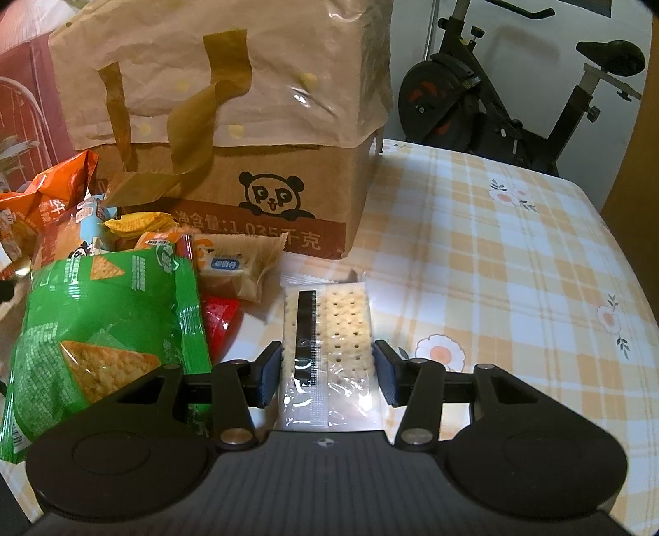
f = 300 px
Which is nearest the camera out of the spot at pixel <283, 63> and the spot at pixel <238, 208>?
=> spot at pixel <283, 63>
Where in the image do you see a tan cake packet, and how far from the camera (in mm)?
=> <239, 268>, 176 mm
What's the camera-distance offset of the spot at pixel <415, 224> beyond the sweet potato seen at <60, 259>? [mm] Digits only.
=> sweet potato not visible
Locate the exercise bike and estimate the distance from the camera (mm).
=> <485, 88>, 860 mm
How far is the spot at pixel <272, 321> away from the spot at pixel <147, 129>? [mm] Digits only.
=> 164
Check whether the camera can see a red packet.
=> yes
What's the depth of the green chip bag seen at <107, 330> in this frame? [mm] Digits only.
=> 105
